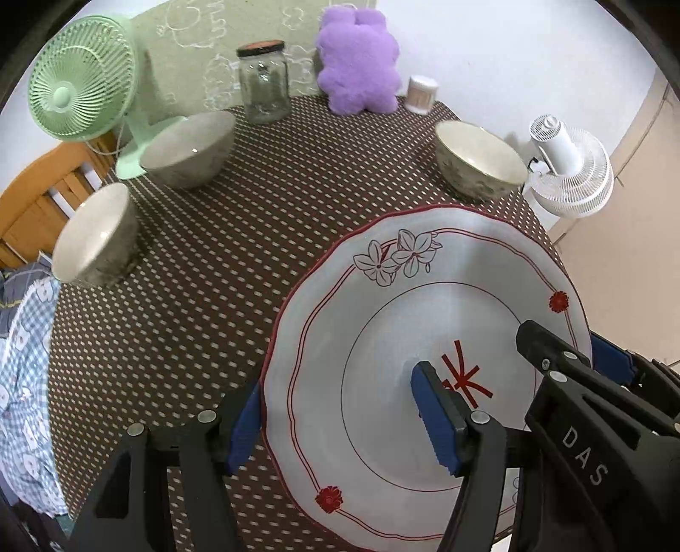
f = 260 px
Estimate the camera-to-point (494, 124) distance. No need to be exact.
About 51cm

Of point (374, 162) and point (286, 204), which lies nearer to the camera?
Point (286, 204)

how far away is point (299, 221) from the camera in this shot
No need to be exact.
About 25cm

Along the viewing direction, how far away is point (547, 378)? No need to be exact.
About 7cm

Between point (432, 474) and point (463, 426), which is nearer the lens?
Point (463, 426)

